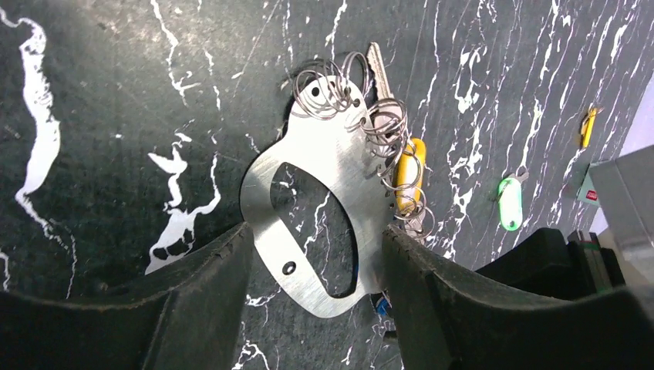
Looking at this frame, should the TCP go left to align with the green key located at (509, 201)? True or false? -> false
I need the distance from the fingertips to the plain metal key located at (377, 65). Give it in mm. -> approx. 86 mm
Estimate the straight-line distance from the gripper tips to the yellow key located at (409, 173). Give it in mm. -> approx. 83 mm
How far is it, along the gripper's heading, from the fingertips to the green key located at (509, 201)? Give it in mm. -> approx. 99 mm
